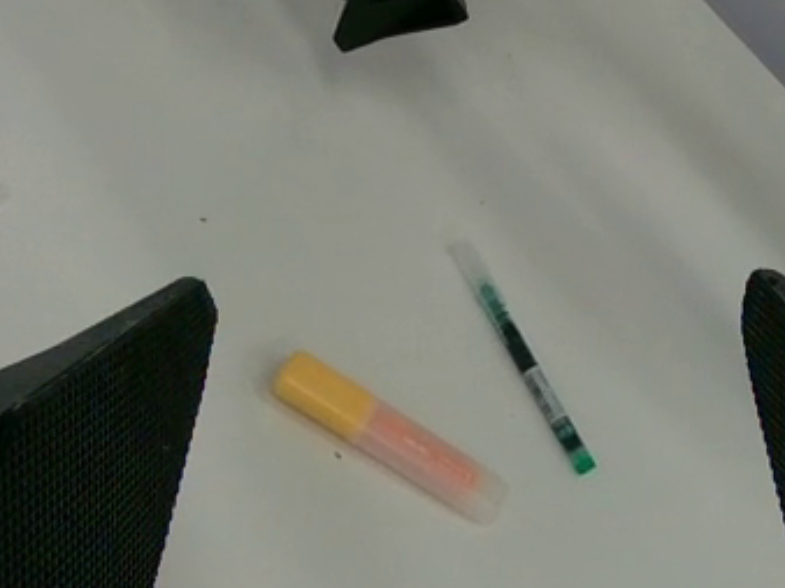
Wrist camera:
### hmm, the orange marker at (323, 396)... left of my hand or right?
left

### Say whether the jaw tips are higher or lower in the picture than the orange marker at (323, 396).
higher

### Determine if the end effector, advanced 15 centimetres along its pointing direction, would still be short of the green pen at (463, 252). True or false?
true

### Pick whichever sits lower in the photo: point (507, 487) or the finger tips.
point (507, 487)

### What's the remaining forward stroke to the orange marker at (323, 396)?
approximately 10.3 centimetres

